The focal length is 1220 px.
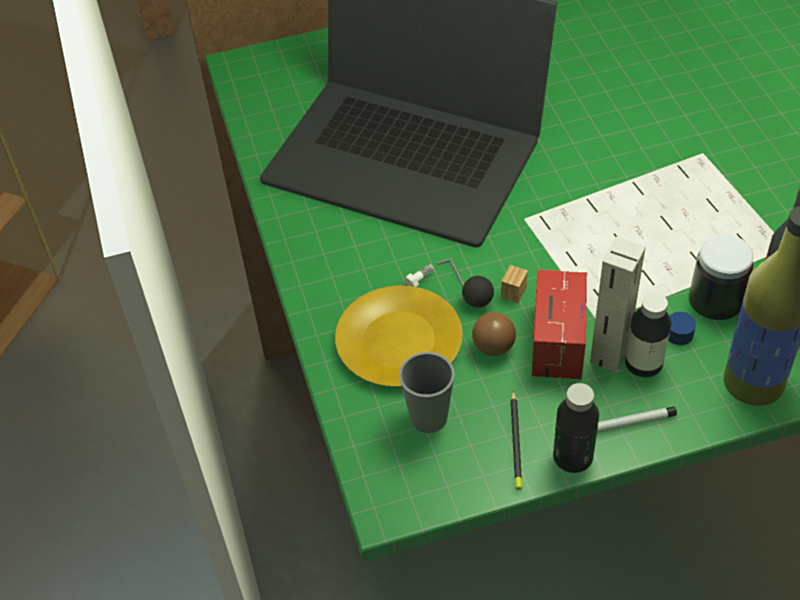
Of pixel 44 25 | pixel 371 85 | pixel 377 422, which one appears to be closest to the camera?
pixel 377 422

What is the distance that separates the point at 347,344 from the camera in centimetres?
158.6

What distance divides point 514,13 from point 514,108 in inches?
5.92

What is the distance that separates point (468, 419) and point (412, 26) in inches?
24.61

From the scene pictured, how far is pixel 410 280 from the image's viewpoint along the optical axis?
1644 mm

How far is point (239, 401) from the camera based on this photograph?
257.0 centimetres

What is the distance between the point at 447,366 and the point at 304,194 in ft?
1.423

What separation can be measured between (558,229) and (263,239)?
16.46 inches

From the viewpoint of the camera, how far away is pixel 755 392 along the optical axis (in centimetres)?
149.0

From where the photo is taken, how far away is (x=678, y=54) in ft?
6.374

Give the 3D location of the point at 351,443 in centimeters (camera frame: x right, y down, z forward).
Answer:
(-6.0, 17.7, 150.3)

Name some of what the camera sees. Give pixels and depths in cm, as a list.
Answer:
- plate (395, 331): 160.6 cm
- laptop (423, 112): 186.6 cm

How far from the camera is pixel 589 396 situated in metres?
1.374

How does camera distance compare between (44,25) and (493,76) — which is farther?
(44,25)

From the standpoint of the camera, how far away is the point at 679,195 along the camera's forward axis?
1.745 metres

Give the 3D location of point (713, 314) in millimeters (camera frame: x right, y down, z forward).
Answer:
(408, 19, 1584)

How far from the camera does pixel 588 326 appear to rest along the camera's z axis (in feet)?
5.255

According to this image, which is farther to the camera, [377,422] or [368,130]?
[368,130]
